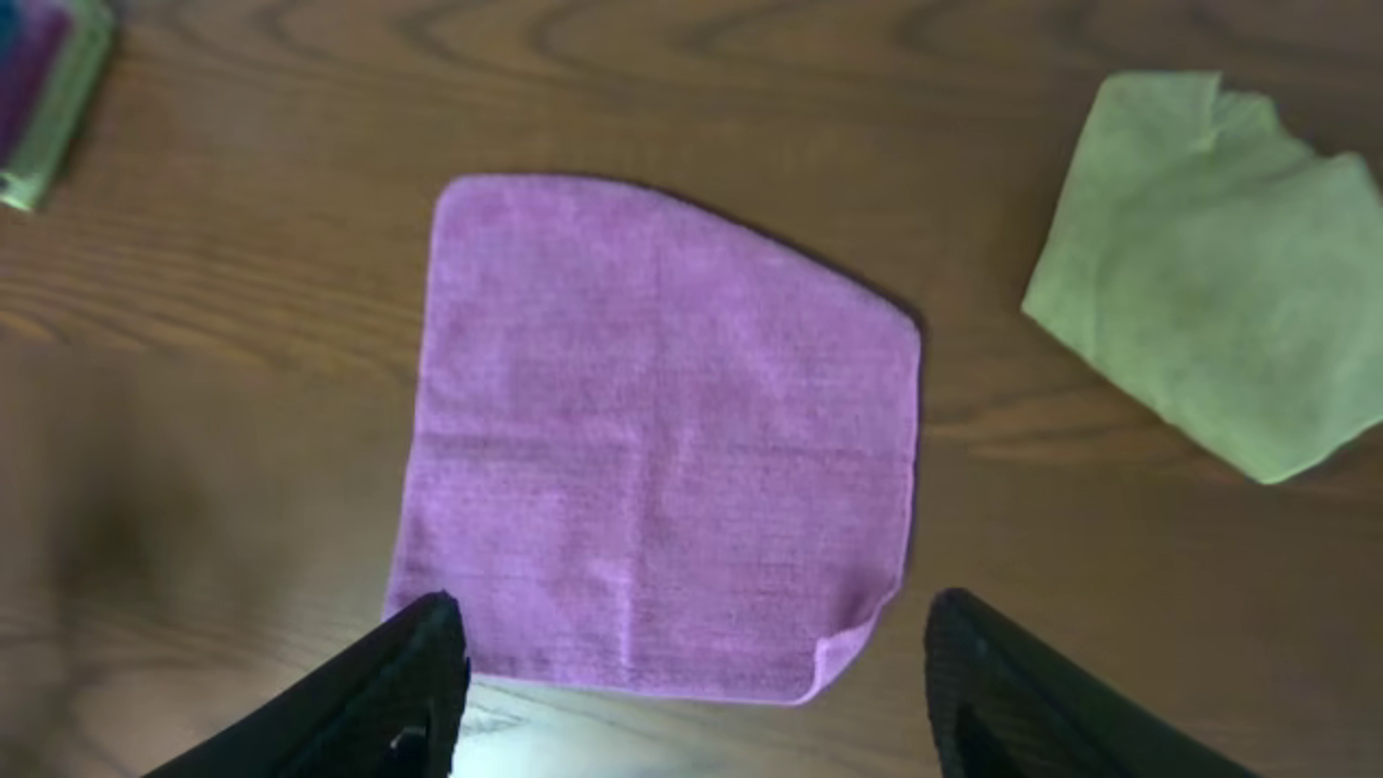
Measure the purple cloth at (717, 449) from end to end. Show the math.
True size ~ 29.1 cm
Opposite edges: (417, 412), (912, 474)
Size in pixels = sqrt((912 - 417)**2 + (474 - 412)**2) = 499 px
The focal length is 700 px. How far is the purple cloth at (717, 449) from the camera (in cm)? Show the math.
Distance = focal length * true size / size in pixels = 700 * 29.1 / 499 = 40.8 cm
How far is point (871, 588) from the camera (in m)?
0.370
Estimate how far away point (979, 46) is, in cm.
42.6
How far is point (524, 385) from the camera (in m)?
0.420
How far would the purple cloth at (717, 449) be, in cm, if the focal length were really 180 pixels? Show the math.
Distance = focal length * true size / size in pixels = 180 * 29.1 / 499 = 10.5 cm
